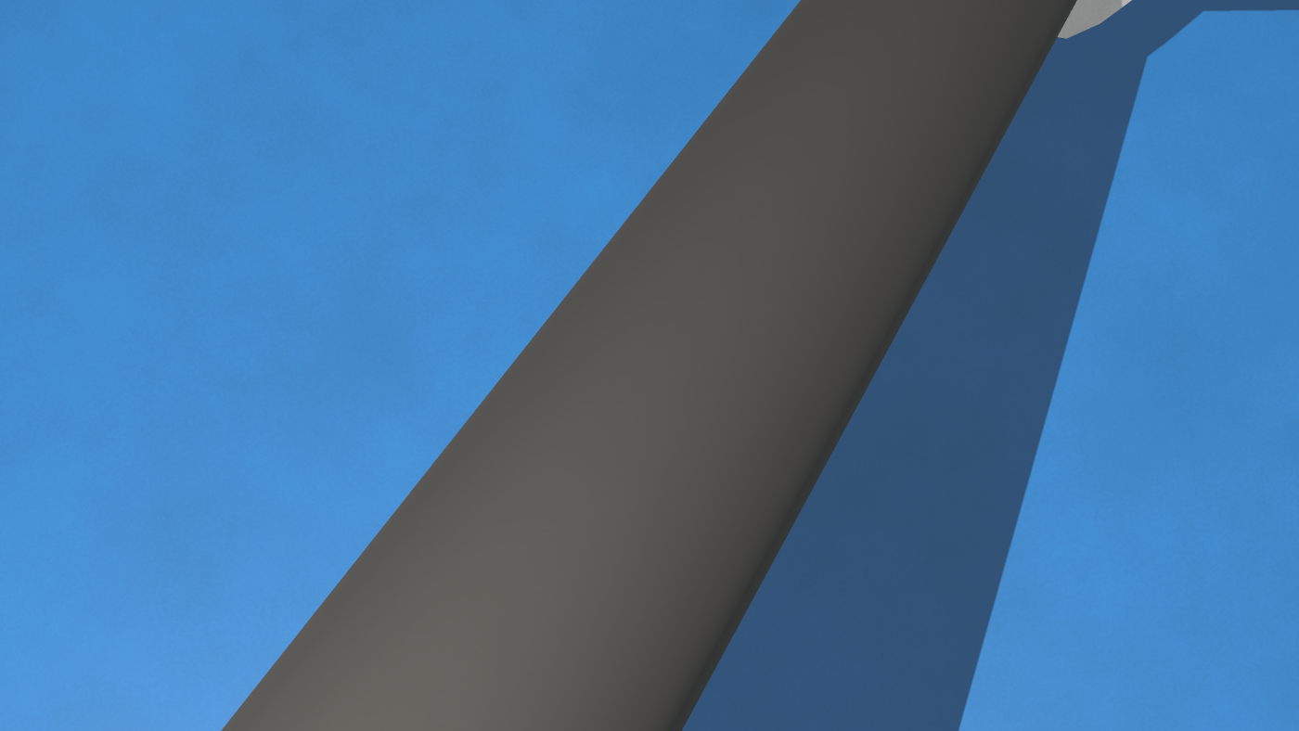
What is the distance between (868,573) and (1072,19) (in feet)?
0.447

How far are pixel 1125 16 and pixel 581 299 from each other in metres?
0.357

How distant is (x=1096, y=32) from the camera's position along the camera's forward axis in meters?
0.663

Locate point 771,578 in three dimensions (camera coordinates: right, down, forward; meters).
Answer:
(0.028, 0.049, 0.603)

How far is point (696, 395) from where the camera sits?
31.9 centimetres

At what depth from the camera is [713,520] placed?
1.010 ft

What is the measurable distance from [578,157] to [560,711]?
1.270 feet

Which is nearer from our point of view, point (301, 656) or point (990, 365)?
point (301, 656)

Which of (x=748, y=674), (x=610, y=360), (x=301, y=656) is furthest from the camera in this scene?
(x=748, y=674)

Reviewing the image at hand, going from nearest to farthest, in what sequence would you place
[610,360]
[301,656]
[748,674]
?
[301,656], [610,360], [748,674]

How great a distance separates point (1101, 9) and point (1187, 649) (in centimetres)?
14.8

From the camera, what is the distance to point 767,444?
325 mm

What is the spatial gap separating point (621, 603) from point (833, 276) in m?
0.084

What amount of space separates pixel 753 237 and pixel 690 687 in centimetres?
7.7

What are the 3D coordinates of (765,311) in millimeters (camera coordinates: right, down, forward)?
(15, -7, 340)

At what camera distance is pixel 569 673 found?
0.899 ft

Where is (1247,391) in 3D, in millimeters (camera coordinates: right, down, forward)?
(143, 6, 623)

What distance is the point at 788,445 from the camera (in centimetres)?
33.0

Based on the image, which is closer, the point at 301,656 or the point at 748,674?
the point at 301,656

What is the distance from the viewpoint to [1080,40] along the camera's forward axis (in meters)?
0.662

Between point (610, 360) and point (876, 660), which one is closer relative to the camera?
point (610, 360)

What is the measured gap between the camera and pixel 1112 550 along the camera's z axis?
60.7 centimetres

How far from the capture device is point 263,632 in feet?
1.957
